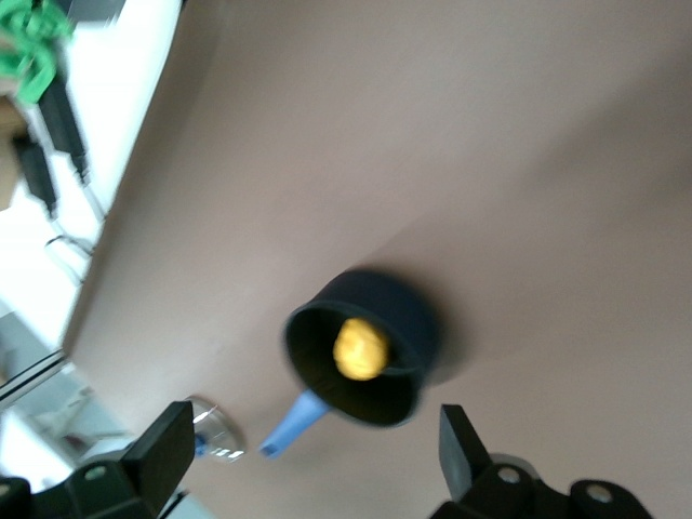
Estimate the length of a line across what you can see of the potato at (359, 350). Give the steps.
Physical size ≈ 6.5 cm
Edge pixels: (336, 339), (387, 365)
Apparent size = √((387 − 336)² + (365 − 339)²) = 57 px
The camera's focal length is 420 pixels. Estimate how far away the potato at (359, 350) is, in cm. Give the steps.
Distance from the camera = focal length × physical size ÷ apparent size = 420 × 6.5 ÷ 57 = 47.9 cm
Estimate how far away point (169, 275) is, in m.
0.698
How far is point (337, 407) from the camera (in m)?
0.510
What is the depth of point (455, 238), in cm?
41.0
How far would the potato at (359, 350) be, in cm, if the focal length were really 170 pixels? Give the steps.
Distance from the camera = focal length × physical size ÷ apparent size = 170 × 6.5 ÷ 57 = 19.4 cm
